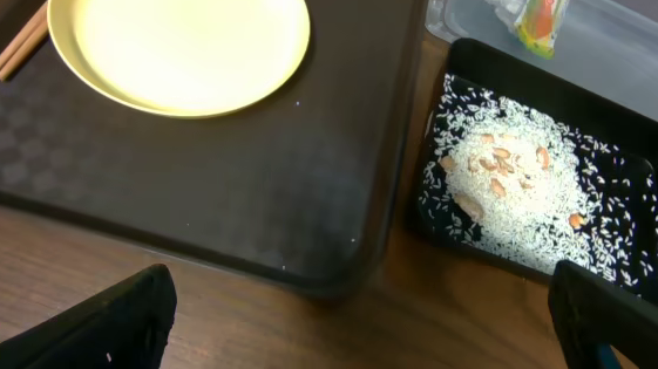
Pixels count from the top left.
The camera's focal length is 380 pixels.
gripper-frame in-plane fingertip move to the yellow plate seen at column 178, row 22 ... Left: 145 mm / up: 42 mm.
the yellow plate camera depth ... 309 mm.
